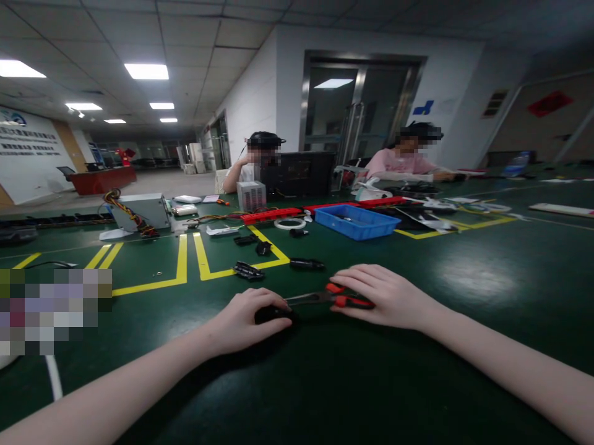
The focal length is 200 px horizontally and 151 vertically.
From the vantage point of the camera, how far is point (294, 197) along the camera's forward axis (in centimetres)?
103.5

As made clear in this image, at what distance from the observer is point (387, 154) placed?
181.7 centimetres

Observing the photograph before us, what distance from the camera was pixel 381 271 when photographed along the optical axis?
321 millimetres

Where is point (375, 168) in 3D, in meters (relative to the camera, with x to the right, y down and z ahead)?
(0.554, -0.545, 1.717)

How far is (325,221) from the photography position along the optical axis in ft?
2.180

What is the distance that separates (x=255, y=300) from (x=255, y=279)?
10.7cm

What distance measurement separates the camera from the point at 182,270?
38.2cm

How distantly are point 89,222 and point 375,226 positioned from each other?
1.024 meters

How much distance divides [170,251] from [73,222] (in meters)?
0.582

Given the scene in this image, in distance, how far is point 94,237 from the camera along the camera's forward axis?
55.0cm

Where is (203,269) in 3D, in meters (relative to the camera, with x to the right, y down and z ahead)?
(-0.202, 0.137, 0.397)

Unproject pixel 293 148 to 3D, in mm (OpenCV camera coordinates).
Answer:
(-70, -1451, 3007)

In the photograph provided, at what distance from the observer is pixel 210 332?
21.6cm

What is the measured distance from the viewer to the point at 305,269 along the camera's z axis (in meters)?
0.421

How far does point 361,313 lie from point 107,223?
94.3 cm

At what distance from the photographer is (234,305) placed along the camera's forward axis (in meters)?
0.257
